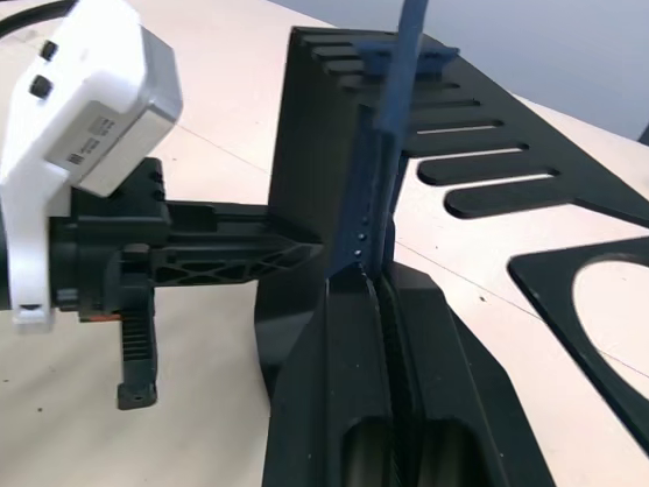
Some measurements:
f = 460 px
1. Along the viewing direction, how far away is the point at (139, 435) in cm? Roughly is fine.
roughly 20 cm
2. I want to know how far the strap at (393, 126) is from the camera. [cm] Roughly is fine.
roughly 8 cm
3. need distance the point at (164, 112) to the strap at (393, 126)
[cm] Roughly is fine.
roughly 6 cm
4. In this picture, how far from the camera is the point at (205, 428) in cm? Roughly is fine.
roughly 21 cm
